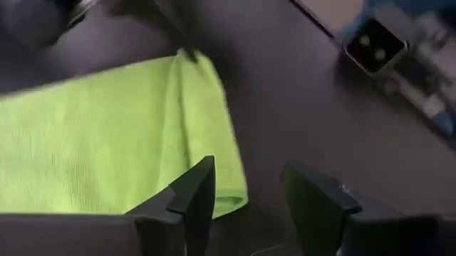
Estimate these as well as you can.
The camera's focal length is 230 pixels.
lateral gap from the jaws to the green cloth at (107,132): 5 inches to the left
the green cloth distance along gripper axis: 4 inches
